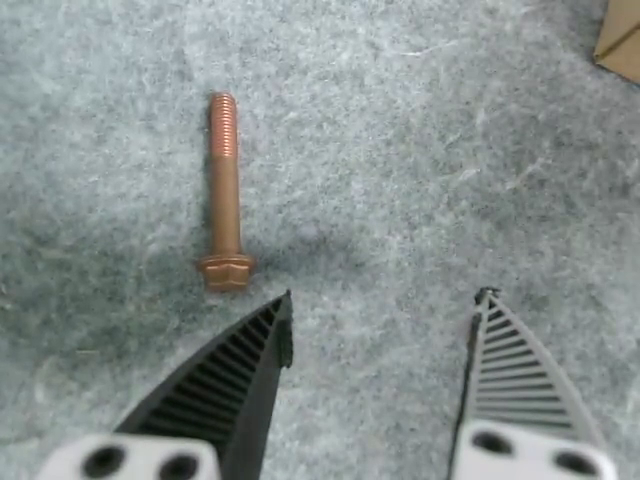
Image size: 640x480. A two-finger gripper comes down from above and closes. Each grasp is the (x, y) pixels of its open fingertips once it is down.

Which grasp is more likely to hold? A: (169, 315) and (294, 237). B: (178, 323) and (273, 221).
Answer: A

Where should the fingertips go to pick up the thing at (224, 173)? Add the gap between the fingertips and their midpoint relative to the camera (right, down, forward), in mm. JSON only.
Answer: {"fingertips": [[227, 83], [235, 311]], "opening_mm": 89, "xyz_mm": [-33, -18, 168]}

